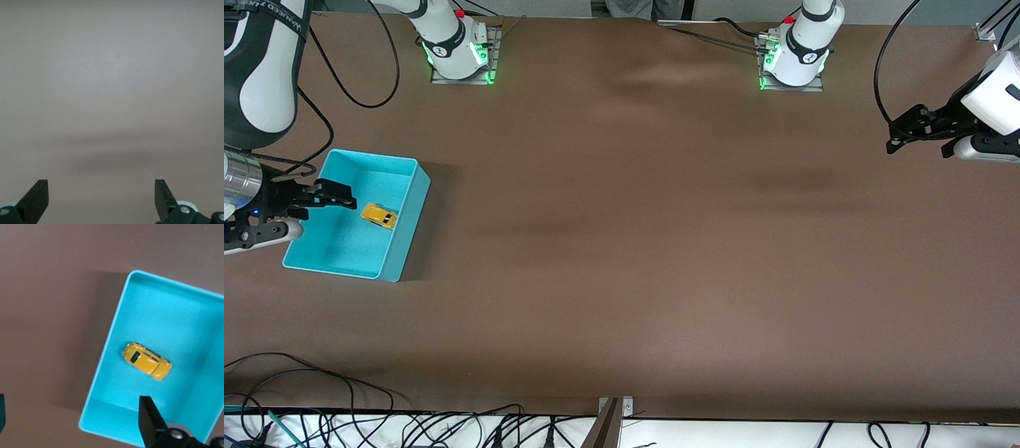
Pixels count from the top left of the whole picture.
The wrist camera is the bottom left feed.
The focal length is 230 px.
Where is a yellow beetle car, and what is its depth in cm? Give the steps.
Position in the image: (146, 361)
Edge pixels: (125, 348), (167, 373)
Apparent span = sqrt((167 - 125)^2 + (373 - 348)^2) = 49 px
True span: about 10.2 cm
Depth = focal length * true span / apparent span = 230 * 10.2 / 49 = 47.9 cm
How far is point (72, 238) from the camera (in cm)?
45.2
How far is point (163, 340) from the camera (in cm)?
49.0
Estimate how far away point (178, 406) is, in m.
0.519
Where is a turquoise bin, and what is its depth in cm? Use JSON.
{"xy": [188, 323], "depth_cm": 47.6}
